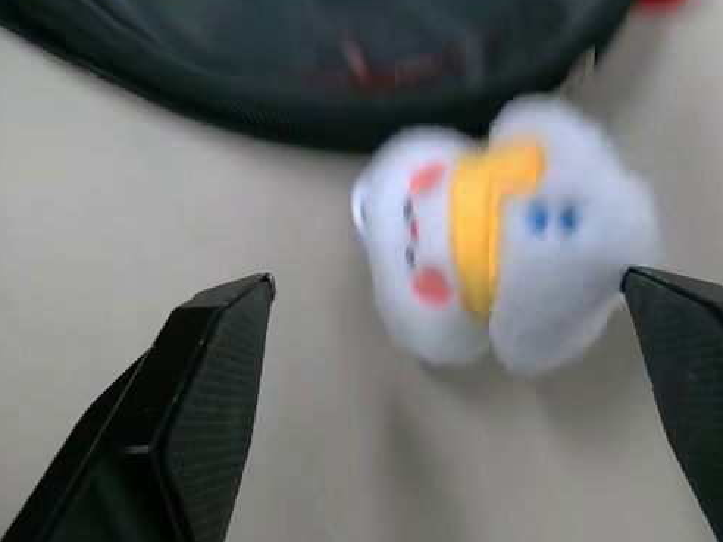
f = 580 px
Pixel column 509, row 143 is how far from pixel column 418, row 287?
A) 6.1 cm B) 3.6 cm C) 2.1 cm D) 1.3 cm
B

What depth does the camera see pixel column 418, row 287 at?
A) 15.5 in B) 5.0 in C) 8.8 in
B

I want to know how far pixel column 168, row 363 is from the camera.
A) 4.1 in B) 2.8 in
B

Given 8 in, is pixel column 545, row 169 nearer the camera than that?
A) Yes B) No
A

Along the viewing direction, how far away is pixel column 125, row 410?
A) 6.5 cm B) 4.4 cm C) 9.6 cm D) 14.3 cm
A

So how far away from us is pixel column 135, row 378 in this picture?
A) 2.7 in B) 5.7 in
A

